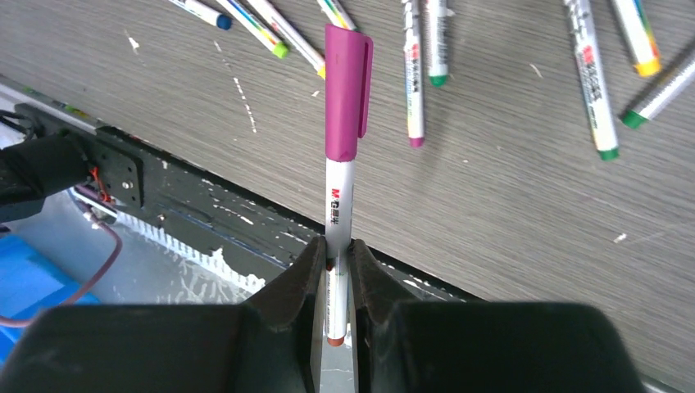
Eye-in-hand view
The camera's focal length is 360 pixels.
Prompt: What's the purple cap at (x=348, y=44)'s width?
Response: 1.3 cm

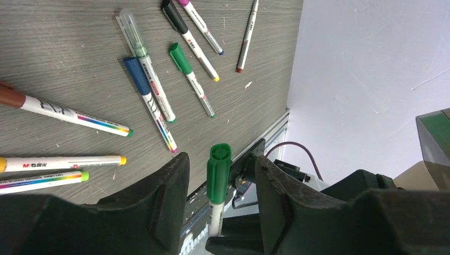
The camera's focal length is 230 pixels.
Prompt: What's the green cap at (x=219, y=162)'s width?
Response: 1.3 cm

